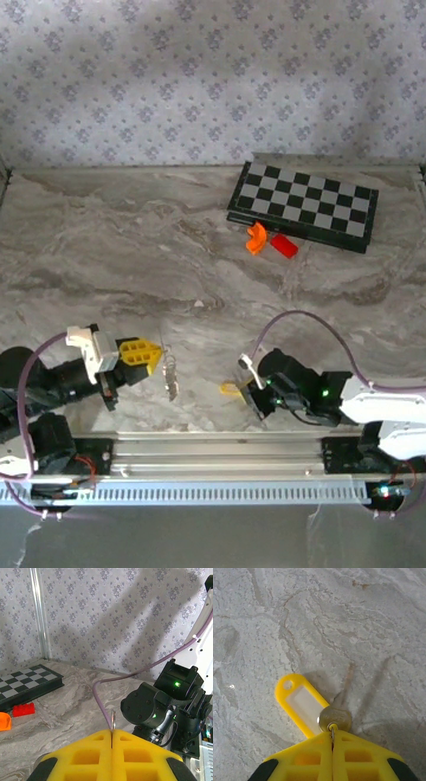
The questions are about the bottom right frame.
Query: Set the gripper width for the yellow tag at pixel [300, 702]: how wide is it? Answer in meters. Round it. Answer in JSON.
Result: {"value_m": 0.02}
